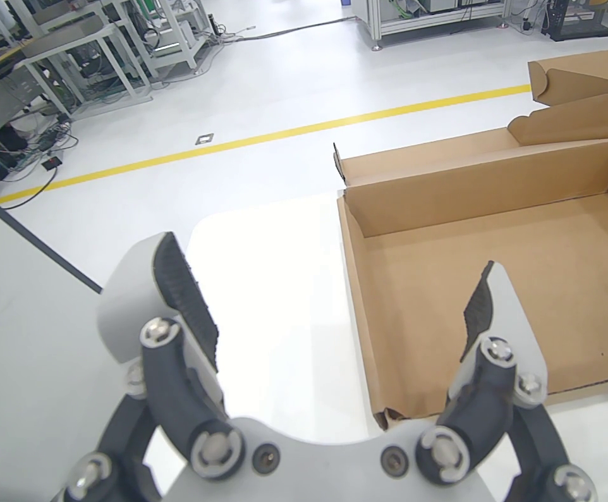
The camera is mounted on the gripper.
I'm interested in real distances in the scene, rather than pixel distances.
Measure the straight-line distance from pixel (303,62) to pixel (131,59). A rough figure will do. Reply in plain English.
Roughly 1.5 m.
What is the distance between the camera and pixel (491,61)? A rough figure will do. Reply in plain English.
Around 1.9 m.
Which has the larger distance to the camera, pixel (450,131) or pixel (157,389)? Reply in plain English.
Pixel (450,131), it's more distant.
How much is the distance from pixel (184,219) to pixel (450,131)? A rough figure will do. Reply in plain English.
Around 1.4 m, point to point.
